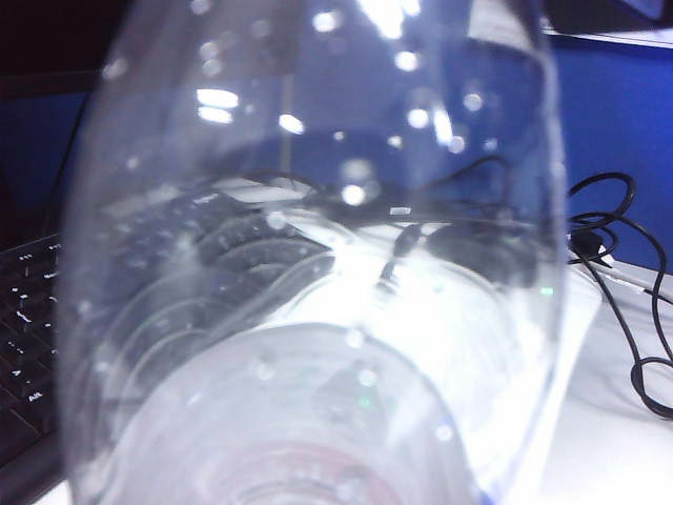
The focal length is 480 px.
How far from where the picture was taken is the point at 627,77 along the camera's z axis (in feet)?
1.640

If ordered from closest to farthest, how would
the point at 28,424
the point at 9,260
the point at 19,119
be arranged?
1. the point at 28,424
2. the point at 9,260
3. the point at 19,119

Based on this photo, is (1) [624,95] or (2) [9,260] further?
(1) [624,95]

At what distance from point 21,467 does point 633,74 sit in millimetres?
593

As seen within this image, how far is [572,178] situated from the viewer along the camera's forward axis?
55.7cm

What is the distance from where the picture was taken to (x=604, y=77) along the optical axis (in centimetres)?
50.9

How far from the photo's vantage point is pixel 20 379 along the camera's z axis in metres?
0.215

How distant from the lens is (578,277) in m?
0.439

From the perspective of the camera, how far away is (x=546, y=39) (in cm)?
51.5

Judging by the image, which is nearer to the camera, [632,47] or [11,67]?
[11,67]

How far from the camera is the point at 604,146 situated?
533mm

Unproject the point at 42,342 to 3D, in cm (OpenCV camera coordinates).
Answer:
(-14.9, 4.4, 23.6)

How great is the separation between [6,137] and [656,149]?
2.086 feet

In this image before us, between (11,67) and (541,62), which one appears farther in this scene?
(541,62)

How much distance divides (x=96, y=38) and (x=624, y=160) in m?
0.518

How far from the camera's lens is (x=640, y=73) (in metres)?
0.494

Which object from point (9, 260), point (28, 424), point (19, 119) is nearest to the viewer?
point (28, 424)

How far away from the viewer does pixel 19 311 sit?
248 mm

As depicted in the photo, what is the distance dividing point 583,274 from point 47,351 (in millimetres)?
430

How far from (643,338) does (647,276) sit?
0.383 ft

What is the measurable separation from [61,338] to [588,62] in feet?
1.777

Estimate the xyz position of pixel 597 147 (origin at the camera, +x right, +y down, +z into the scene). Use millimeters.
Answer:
(282, -118, 536)

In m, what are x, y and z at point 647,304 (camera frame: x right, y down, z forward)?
(0.315, 0.053, 0.501)
